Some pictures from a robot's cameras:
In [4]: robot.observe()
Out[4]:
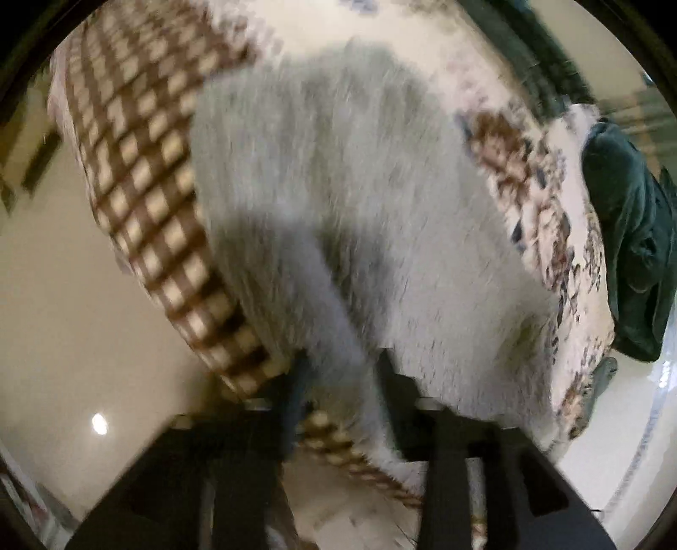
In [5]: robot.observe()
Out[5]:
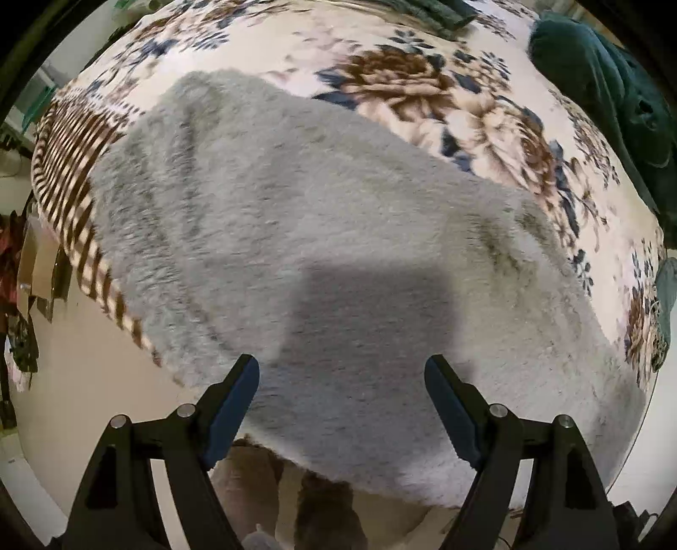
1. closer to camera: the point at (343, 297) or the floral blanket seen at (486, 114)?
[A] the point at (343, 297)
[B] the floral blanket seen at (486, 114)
A
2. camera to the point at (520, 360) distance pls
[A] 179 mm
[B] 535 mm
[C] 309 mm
A
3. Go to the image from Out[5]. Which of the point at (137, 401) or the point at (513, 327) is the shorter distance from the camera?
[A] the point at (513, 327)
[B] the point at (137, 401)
A
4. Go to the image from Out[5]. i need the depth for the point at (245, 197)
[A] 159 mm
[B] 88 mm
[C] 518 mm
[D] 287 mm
A
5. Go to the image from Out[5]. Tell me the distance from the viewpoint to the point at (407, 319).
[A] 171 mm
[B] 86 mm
A
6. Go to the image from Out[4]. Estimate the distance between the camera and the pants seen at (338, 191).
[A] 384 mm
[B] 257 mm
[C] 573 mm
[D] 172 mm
D
